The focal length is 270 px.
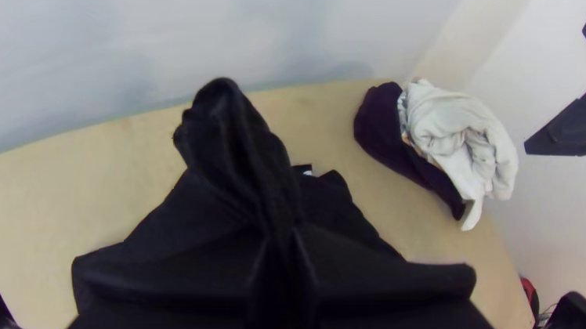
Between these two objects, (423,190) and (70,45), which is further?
(423,190)

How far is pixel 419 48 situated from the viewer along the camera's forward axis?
29.51 inches

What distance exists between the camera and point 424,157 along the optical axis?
1.369ft

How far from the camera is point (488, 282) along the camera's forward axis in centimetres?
39.6

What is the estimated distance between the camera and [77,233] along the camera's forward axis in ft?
0.785

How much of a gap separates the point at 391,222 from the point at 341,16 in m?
0.392

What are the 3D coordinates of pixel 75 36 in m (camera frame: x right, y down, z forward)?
(-0.269, -0.158, 0.226)

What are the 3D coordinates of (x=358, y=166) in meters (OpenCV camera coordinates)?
(0.108, 0.004, 0.436)

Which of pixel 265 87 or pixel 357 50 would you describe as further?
pixel 357 50

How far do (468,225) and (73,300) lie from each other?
59.2cm

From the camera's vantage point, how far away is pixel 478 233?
0.452 metres

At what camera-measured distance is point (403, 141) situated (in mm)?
416

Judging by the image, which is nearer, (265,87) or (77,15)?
(77,15)

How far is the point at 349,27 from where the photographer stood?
1.669 feet

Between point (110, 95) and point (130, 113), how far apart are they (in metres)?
0.055

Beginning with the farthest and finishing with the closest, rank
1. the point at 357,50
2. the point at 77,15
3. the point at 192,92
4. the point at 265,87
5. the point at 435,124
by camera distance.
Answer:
the point at 357,50 → the point at 265,87 → the point at 192,92 → the point at 435,124 → the point at 77,15

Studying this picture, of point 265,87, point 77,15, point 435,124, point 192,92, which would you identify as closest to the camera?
point 77,15

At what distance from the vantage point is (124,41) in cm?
28.1

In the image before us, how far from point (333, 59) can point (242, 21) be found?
265 millimetres

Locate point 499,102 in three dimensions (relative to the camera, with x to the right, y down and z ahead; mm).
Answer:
(1328, -380, 1325)

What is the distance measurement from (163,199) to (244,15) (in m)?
0.290

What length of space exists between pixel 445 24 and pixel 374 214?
0.721m

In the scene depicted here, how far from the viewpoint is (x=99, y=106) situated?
333 millimetres
